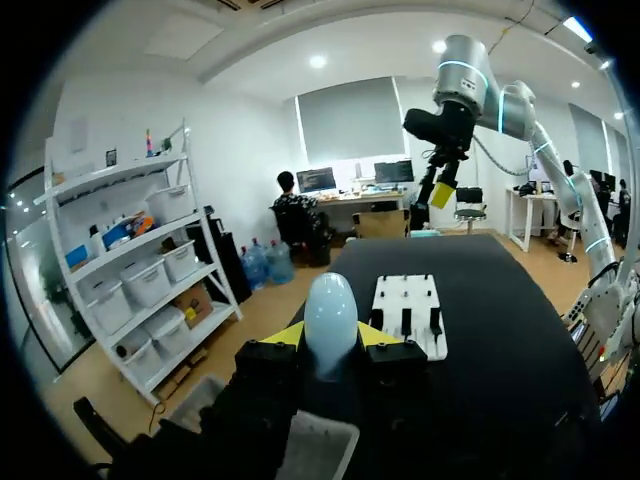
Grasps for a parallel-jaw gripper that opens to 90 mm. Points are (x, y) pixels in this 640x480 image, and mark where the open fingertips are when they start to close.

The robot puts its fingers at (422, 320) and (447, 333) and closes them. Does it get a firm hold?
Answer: No

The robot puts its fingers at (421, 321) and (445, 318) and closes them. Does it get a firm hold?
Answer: Yes

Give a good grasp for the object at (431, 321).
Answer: [[424, 330], [444, 329]]

